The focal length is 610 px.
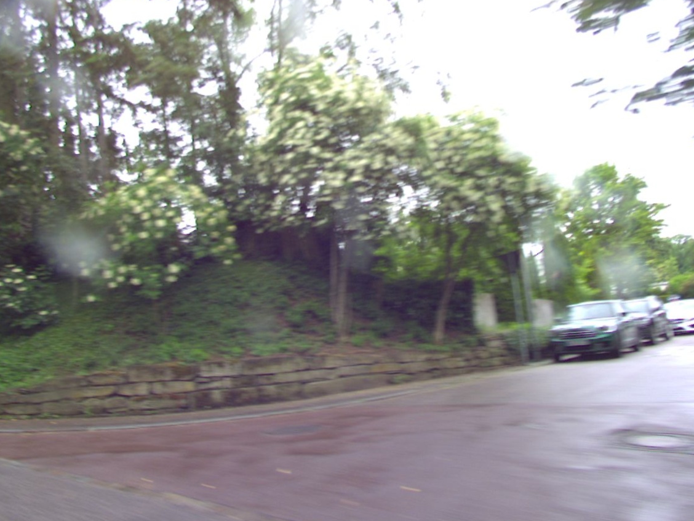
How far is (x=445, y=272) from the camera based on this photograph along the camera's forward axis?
658 inches

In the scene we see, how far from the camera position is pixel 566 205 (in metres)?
16.0

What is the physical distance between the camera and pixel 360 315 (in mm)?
15092

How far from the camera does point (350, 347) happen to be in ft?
43.6

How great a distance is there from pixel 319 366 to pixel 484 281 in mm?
6326

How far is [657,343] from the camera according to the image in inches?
810

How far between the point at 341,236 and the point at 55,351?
6.49 m

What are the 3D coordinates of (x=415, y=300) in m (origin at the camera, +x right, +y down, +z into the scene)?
(1.79, 1.02, 16.07)

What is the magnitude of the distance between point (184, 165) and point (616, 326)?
11.6 meters

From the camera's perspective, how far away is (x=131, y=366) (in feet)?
36.2

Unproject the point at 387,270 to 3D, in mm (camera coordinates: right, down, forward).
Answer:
(1106, 279, 16786)

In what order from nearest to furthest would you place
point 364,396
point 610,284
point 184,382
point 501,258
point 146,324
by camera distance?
point 184,382 < point 364,396 < point 146,324 < point 501,258 < point 610,284

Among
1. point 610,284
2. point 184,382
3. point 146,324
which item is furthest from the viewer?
point 610,284

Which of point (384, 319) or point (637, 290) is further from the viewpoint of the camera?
point (637, 290)

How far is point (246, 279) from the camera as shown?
566 inches

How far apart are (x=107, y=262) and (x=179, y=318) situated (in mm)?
2342

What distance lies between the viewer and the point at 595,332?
1606 cm

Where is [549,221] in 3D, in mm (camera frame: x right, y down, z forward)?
(5215, -970, 16123)

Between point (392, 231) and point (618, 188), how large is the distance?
3464 cm

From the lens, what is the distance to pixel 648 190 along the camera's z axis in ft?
150

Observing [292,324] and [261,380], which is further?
[292,324]

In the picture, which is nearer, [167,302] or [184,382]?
[184,382]

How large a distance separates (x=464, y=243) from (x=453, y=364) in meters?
3.55
